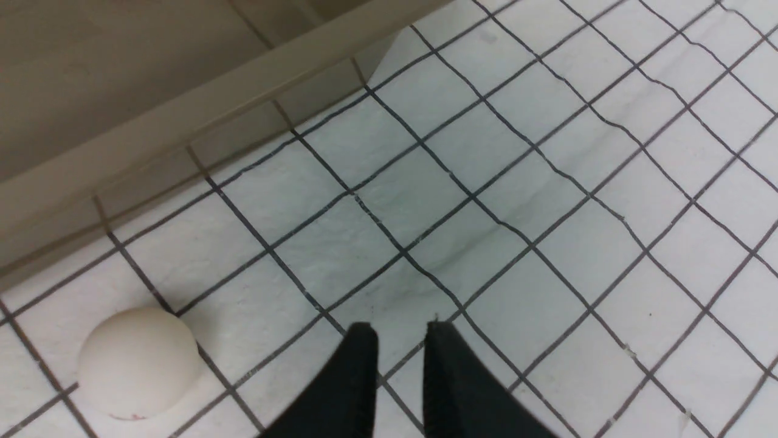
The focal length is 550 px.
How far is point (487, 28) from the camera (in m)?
0.335
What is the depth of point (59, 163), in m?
0.155
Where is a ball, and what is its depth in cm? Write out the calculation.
Location: (138, 358)
Edge pixels: (98, 325), (176, 402)
Size in the image = √((176 - 98)² + (402 - 325)²) = 110 px
Actual size ≈ 4.0 cm
Depth = focal length · actual size / size in the image = 550 · 4.0 / 110 = 20.0 cm
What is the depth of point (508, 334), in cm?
25.2
